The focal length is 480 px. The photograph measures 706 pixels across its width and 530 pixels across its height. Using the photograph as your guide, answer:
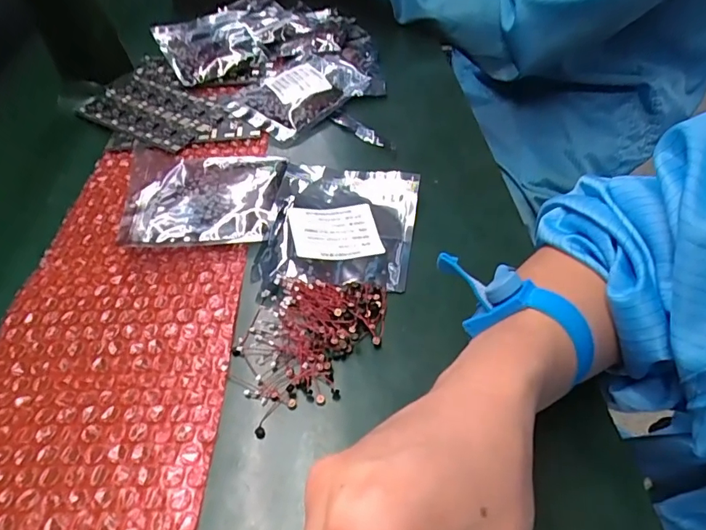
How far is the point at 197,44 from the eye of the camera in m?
0.515

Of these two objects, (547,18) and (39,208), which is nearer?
(39,208)

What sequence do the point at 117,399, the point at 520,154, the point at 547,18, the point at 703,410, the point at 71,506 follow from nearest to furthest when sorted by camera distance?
the point at 703,410 → the point at 71,506 → the point at 117,399 → the point at 547,18 → the point at 520,154

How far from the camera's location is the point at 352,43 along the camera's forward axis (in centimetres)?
53.4

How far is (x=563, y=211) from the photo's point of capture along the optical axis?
259 mm

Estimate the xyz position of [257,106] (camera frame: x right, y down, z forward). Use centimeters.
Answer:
(-8.8, -14.6, 43.8)

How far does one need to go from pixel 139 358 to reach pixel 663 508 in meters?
0.287

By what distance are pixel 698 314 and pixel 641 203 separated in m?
0.065

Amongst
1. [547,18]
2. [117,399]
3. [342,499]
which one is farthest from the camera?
[547,18]

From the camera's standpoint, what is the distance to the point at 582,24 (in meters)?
0.519

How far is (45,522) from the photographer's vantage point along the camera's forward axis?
210 mm

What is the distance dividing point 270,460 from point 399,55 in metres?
0.441

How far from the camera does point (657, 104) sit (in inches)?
27.41

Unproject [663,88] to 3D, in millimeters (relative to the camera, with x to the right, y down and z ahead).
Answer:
(465, -264, 713)

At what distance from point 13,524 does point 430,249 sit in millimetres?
260

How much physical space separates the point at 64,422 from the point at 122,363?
3.9 cm

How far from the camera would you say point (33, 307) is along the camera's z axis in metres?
0.291

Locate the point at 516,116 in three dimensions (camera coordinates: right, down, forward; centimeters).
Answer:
(25.8, -23.4, 75.2)

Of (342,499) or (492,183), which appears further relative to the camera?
(492,183)

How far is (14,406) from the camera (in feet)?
0.822

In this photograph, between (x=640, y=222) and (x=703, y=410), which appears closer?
(x=703, y=410)

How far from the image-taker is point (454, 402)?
0.145 metres

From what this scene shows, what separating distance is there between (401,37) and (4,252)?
445 millimetres
